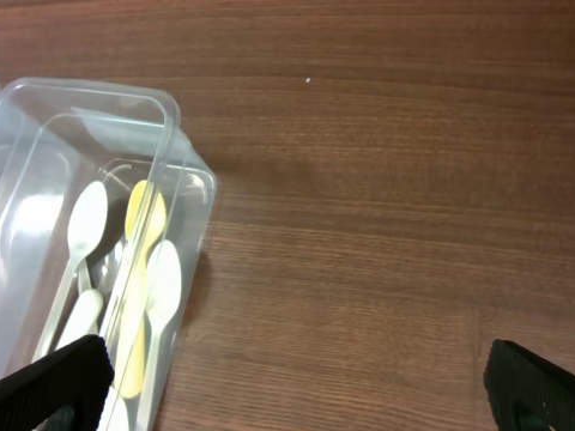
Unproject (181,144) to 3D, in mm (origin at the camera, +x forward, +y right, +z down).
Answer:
(242, -65, -44)

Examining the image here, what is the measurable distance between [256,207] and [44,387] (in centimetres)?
23.6

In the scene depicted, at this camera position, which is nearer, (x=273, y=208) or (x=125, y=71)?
(x=273, y=208)

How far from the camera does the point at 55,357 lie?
79 mm

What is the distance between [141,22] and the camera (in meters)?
0.38

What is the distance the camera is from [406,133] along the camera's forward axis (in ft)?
0.98

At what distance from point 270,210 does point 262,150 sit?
0.05 m

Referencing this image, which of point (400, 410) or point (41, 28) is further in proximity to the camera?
point (41, 28)

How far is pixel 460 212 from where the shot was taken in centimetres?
27.4

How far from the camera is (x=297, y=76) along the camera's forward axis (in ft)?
1.09

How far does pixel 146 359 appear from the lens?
0.28 metres

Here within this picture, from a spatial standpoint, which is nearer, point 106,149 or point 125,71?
point 106,149

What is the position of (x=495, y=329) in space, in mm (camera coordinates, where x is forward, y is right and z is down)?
(249, 136, 75)

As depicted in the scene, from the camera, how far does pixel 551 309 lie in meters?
0.25

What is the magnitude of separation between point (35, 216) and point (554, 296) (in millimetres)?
383

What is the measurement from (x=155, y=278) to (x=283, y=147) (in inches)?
5.51

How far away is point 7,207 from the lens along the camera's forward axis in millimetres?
282

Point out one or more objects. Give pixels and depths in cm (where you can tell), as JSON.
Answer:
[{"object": "spoons", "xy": [139, 275]}, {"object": "container", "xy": [167, 281], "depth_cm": 28.1}]
